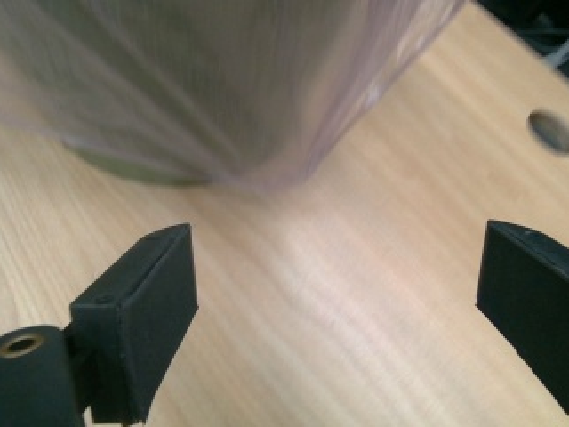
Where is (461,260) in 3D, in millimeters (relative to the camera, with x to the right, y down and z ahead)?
(113, 30, 241)

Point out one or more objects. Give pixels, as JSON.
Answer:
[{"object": "draped film", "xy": [221, 88]}]

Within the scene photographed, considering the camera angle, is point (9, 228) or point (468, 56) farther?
point (468, 56)

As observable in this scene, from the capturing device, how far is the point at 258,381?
0.183 meters

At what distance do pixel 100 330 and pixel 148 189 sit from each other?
0.165 meters

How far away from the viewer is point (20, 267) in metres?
0.184

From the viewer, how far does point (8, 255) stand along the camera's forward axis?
7.29 inches

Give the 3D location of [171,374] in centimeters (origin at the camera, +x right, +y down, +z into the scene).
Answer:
(-5.1, 7.3, 17.7)

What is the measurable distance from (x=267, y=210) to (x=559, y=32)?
1987mm

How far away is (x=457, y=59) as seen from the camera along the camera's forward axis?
345mm

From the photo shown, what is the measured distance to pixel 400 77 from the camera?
31.3 cm

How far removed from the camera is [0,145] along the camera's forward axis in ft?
0.690

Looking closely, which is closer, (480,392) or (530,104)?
(480,392)

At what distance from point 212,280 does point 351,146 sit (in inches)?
5.23

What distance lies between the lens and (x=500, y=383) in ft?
0.679

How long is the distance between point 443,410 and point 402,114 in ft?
0.665

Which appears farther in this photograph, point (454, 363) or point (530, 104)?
point (530, 104)

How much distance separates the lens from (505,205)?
0.892ft
